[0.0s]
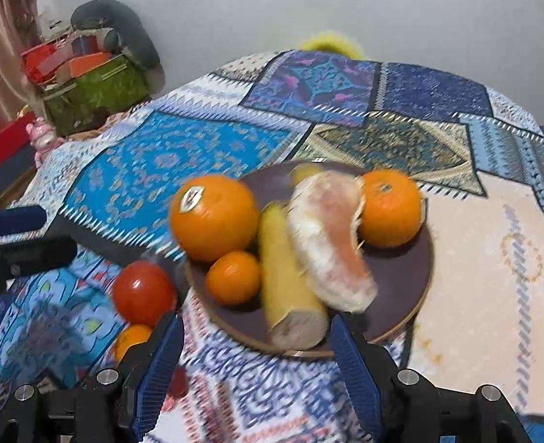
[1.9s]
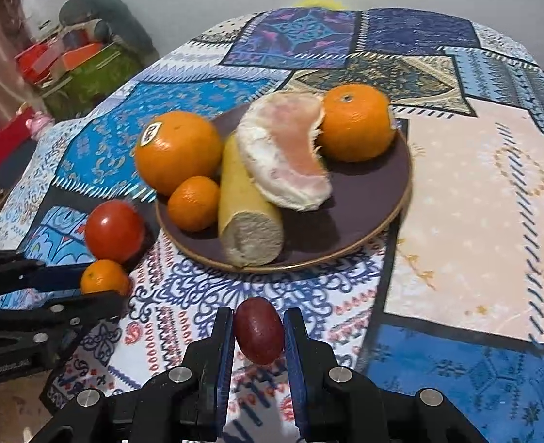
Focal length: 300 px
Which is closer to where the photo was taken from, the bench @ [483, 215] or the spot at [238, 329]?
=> spot at [238, 329]
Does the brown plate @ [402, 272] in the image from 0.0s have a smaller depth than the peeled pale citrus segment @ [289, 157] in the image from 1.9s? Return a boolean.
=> false
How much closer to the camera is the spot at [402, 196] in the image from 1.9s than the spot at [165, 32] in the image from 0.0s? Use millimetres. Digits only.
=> 1087
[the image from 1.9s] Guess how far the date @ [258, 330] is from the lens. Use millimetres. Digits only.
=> 108
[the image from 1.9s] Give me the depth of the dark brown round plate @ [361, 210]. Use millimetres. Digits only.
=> 183
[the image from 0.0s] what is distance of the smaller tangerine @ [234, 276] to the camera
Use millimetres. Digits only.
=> 186
